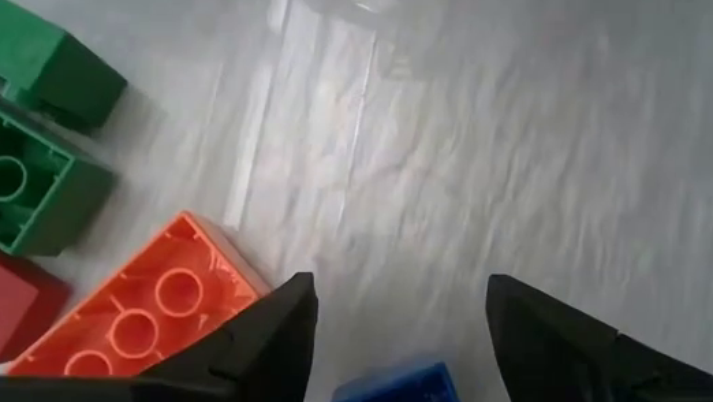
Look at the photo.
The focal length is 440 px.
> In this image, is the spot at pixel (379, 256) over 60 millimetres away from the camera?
Yes.
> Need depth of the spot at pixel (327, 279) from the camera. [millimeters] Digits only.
139
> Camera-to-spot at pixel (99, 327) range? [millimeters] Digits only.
117
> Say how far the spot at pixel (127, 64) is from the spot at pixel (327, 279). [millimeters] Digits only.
99
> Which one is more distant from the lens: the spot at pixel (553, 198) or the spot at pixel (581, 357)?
spot at pixel (553, 198)
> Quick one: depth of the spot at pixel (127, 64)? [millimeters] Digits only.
150
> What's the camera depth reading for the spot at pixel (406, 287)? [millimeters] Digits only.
138
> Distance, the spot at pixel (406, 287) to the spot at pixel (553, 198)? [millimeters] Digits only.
55
